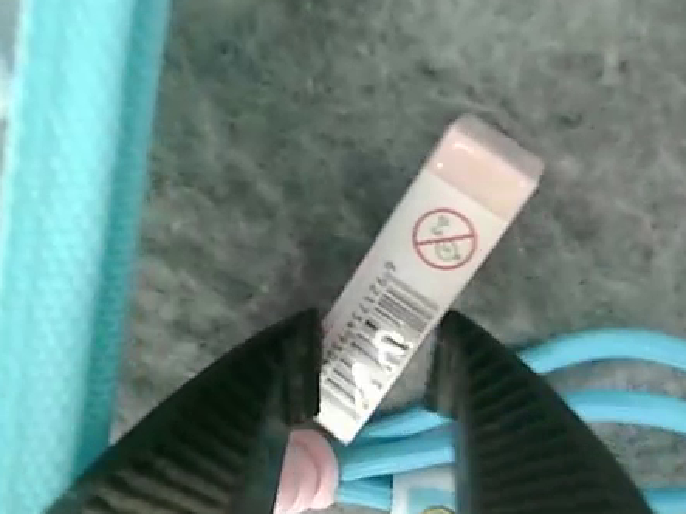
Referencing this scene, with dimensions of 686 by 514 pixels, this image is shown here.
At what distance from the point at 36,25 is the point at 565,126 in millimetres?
76

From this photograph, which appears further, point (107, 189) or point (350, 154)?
point (350, 154)

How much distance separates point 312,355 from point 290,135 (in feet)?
0.126

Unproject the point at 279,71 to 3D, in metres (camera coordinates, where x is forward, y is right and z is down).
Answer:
(0.109, -0.010, -0.029)

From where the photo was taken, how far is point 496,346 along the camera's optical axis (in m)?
0.120

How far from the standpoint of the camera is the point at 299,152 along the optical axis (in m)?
0.114

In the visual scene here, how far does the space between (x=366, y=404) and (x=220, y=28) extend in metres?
0.072

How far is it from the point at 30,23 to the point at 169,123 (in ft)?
0.106

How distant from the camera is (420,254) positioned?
4.55 inches

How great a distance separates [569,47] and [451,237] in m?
0.035

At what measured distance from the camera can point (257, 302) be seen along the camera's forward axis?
0.417ft

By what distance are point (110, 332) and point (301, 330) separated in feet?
0.123

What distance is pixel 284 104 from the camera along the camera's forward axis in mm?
111

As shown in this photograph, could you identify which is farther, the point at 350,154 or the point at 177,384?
the point at 177,384

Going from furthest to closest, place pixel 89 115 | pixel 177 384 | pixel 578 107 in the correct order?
pixel 177 384, pixel 578 107, pixel 89 115

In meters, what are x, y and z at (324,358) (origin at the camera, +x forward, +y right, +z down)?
(0.129, -0.003, 0.018)

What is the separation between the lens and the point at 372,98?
0.109m

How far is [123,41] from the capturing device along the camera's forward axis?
0.087 metres

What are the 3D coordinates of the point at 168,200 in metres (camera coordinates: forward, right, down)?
(0.120, -0.030, -0.010)

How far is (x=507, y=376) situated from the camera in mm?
110

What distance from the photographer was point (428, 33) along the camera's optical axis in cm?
10.4

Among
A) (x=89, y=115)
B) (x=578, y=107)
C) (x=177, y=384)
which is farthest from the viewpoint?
(x=177, y=384)

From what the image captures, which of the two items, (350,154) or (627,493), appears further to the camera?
(350,154)
